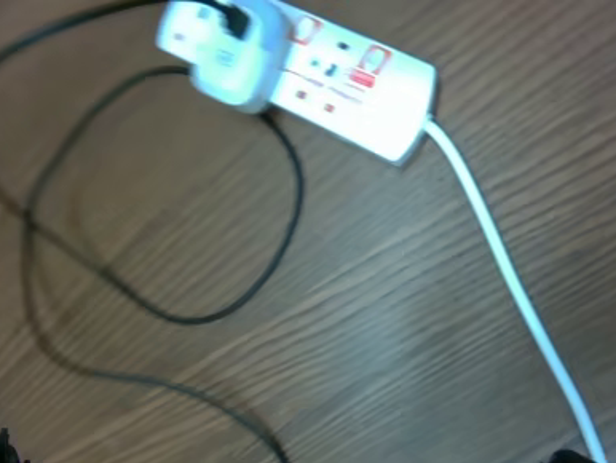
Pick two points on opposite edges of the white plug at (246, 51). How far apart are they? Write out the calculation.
Actual size ≈ 5.4 cm
Endpoints: (202, 36), (282, 65)
Size in the image = √((282 - 202)² + (65 - 36)²) = 85 px
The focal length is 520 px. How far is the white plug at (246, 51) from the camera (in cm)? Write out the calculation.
Depth = focal length × actual size / size in the image = 520 × 5.4 / 85 = 33.0 cm
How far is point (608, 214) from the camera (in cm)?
31.5
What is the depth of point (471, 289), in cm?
34.1
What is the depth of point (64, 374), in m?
0.449
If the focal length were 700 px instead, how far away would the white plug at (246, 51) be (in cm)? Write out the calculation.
Depth = focal length × actual size / size in the image = 700 × 5.4 / 85 = 44.5 cm
